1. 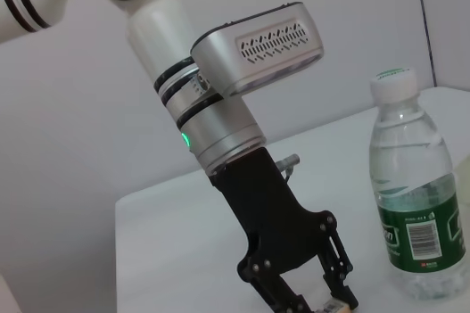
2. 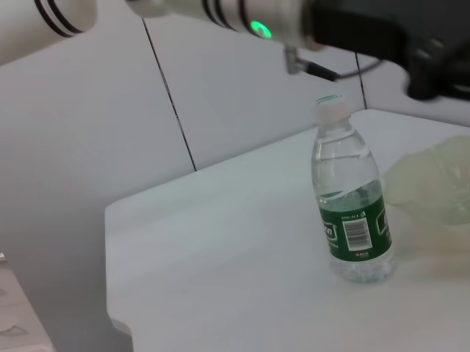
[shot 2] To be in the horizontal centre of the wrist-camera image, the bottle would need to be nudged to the left.
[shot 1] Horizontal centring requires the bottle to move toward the left.
